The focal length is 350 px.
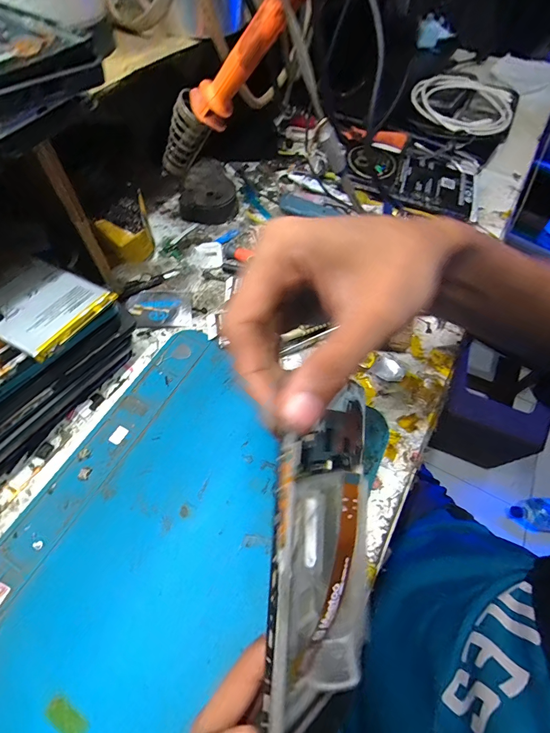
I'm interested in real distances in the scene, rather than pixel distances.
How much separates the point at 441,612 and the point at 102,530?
0.310m

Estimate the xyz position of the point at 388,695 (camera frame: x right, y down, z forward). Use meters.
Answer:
(0.099, 0.287, 0.308)

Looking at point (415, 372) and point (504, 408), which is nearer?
point (415, 372)

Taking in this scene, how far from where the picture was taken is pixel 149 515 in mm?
235

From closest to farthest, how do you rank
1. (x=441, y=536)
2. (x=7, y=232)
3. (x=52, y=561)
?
(x=52, y=561) → (x=7, y=232) → (x=441, y=536)

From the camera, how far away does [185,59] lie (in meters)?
0.489

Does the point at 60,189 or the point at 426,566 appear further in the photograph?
the point at 426,566

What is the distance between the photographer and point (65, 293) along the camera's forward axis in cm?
23.1

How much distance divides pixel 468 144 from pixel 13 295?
554mm

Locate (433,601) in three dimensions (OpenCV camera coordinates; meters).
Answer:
(0.157, 0.232, 0.349)

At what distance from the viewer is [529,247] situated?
36.00 inches

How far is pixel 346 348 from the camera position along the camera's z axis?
0.127 meters

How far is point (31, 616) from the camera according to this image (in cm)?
20.3

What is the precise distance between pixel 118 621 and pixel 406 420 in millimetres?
230

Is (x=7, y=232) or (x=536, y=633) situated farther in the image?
(x=7, y=232)

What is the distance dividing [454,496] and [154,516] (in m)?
1.129

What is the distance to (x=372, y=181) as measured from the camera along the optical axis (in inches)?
16.14

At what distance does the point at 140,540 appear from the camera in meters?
0.227

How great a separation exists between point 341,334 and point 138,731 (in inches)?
8.76

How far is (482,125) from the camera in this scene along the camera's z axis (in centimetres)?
49.1

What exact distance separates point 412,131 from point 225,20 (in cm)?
30.7

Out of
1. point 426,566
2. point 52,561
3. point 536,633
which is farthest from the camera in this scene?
point 426,566

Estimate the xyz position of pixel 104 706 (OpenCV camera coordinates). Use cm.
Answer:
(-8.9, 17.8, 18.4)
